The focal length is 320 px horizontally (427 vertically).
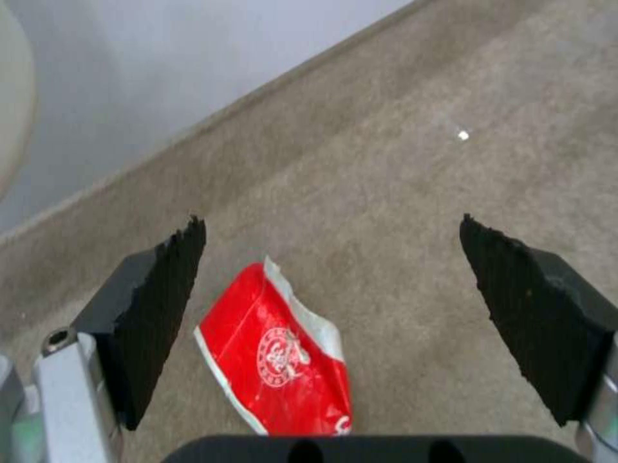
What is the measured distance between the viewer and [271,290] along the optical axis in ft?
0.930

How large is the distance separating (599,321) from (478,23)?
564mm

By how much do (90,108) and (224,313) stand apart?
0.293 m

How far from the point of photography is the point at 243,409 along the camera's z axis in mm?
271

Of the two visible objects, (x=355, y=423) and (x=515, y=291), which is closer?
(x=515, y=291)

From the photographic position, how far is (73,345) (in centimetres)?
6.7

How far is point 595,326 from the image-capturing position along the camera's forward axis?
0.072 metres

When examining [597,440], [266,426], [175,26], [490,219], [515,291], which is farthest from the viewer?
[175,26]

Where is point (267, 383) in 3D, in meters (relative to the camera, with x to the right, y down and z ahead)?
(-0.036, 0.098, 0.268)

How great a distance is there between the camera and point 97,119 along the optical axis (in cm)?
41.8

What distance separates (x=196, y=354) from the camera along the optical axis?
323mm

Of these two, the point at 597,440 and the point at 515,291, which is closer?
the point at 597,440

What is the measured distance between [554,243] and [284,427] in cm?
29.1

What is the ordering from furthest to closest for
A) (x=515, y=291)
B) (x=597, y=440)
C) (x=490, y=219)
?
(x=490, y=219) → (x=515, y=291) → (x=597, y=440)

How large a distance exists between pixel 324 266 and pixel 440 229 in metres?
0.130

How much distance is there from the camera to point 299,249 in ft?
1.192

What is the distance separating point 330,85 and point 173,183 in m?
0.270

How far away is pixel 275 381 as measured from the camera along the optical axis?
0.266 metres

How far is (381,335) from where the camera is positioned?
0.298 metres

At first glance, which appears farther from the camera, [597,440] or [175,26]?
[175,26]

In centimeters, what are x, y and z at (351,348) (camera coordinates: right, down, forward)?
(4.0, 8.3, 29.7)

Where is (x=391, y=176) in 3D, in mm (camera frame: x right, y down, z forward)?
(102, -51, 391)

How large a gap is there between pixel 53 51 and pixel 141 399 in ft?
1.400
